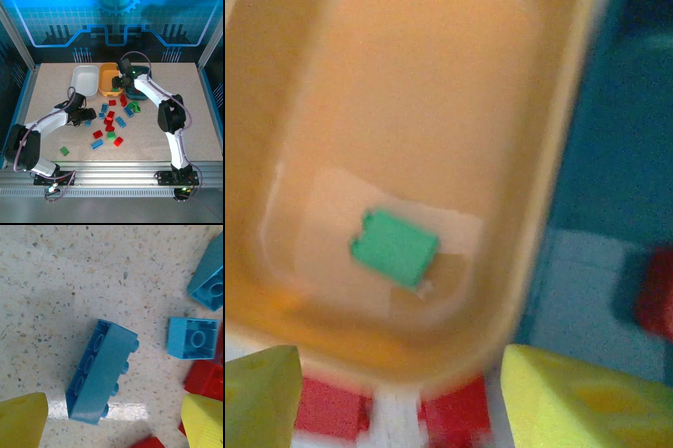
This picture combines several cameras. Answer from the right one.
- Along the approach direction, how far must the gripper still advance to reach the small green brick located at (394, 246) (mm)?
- 100 mm.
